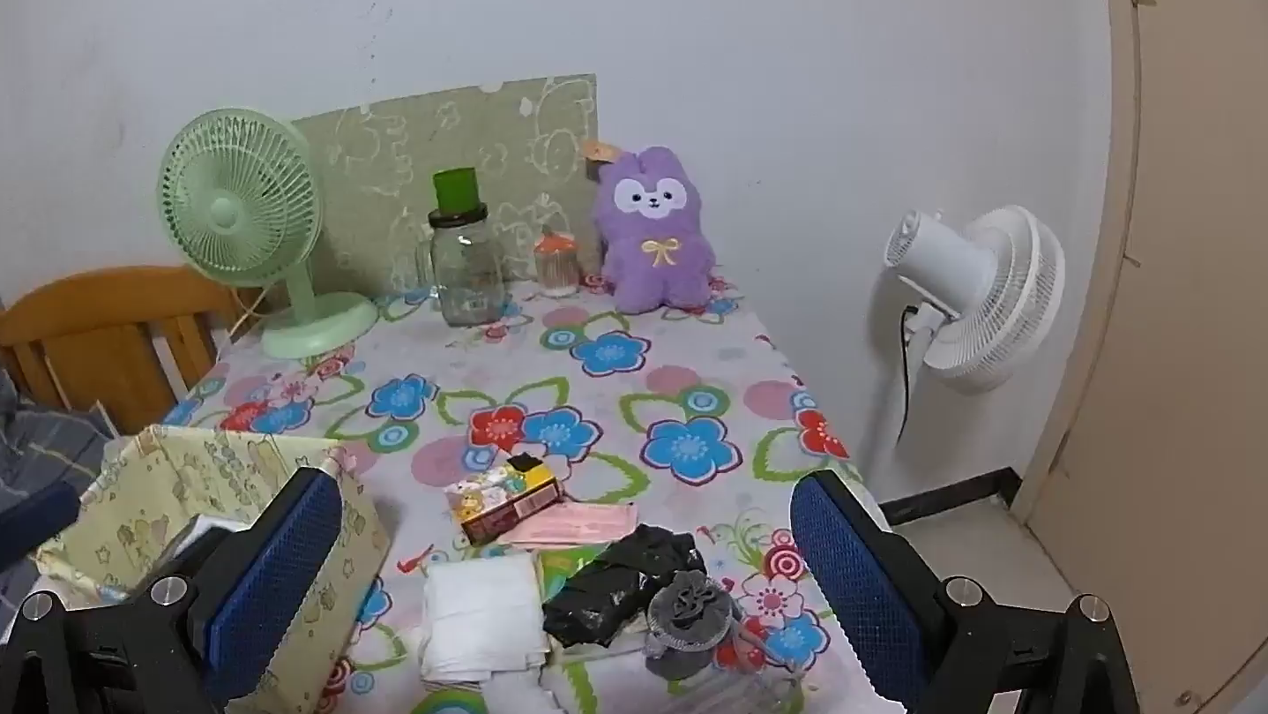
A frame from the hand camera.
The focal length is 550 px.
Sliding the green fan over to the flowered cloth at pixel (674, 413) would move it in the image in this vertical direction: down.
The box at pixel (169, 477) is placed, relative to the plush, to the left in this shot.
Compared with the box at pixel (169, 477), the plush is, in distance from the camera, farther.
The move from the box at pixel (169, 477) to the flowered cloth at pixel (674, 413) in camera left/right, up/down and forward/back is 40.6 cm to the right, 4.3 cm up and 12.8 cm forward.
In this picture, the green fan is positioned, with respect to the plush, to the left.
